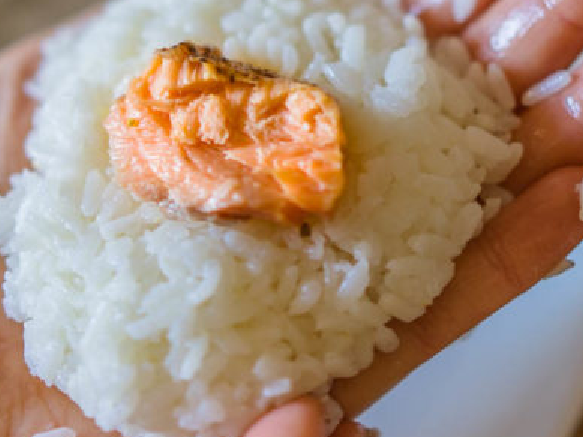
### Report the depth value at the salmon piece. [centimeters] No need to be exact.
Approximately 30 centimeters

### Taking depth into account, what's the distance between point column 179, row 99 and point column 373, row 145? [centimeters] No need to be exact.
Approximately 3 centimeters

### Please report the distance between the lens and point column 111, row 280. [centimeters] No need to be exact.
Approximately 30 centimeters

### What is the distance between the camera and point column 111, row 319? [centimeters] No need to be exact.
Approximately 29 centimeters

